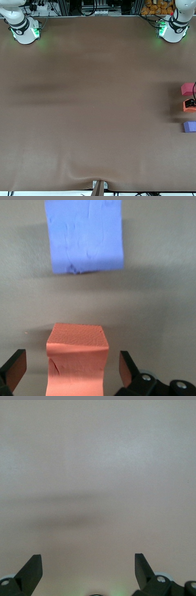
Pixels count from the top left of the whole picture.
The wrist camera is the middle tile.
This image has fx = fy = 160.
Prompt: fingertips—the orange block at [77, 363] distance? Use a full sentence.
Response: The distance separating the orange block at [77, 363] from the fingertips is 0.7 inches.

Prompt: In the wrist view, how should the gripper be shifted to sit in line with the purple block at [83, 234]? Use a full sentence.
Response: To aim the arm at the purple block at [83, 234], jog it 0.4 inches to the right and 4.6 inches up.

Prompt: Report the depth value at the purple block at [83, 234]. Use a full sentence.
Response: The camera depth at the purple block at [83, 234] is 5.1 inches.

